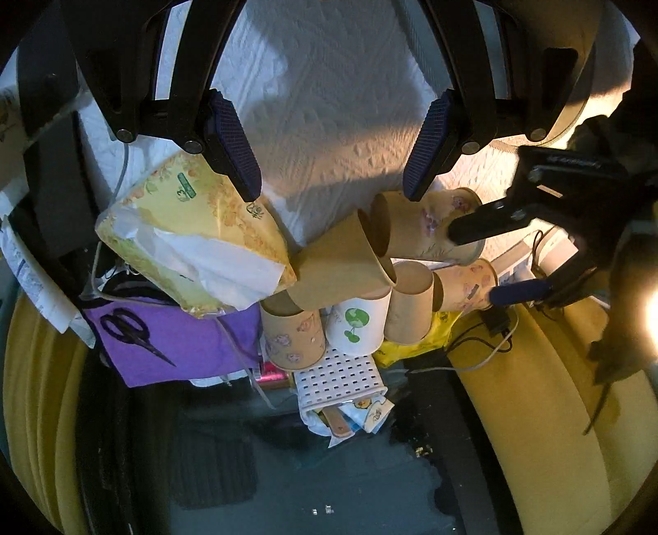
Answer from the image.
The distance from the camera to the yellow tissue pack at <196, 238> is 4.7 inches.
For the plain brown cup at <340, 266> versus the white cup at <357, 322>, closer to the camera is the plain brown cup.
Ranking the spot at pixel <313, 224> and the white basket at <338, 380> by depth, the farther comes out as the white basket at <338, 380>.
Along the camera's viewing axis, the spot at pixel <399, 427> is 13.7 inches out.
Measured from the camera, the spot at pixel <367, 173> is 7.5 inches away.
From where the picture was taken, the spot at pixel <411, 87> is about 5.6 inches away.
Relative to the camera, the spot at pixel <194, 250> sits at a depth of 4.8 inches.
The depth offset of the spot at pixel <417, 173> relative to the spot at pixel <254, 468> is -11.2 inches.
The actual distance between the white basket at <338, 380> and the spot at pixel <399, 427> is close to 7.8 inches.
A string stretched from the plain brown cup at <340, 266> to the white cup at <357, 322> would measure 3.3 inches.
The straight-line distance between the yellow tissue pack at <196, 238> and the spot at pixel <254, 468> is 20.1 inches.
